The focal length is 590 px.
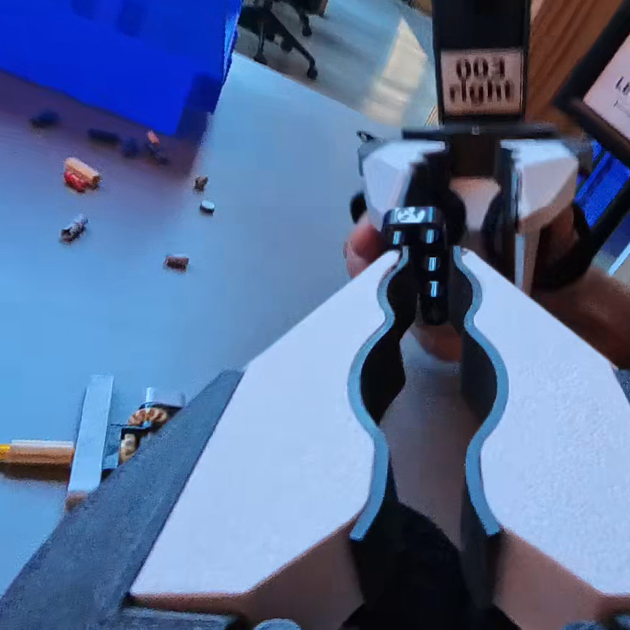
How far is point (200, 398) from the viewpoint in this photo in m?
0.097

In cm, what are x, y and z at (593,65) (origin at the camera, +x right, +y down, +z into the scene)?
(30.5, -27.2, 59.0)

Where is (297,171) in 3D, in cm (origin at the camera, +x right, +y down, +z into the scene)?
(-0.7, -10.9, 45.8)

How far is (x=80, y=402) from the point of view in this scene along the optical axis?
0.224m

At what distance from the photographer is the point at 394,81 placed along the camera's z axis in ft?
14.373

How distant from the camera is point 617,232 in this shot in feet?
8.773

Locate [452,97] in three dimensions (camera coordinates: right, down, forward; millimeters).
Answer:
(70, -109, 284)

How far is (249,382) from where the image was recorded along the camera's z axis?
98 mm

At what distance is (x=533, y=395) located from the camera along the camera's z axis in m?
0.086

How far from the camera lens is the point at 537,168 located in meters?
0.169

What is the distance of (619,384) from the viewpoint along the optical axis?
0.085 metres

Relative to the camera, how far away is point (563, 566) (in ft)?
0.202
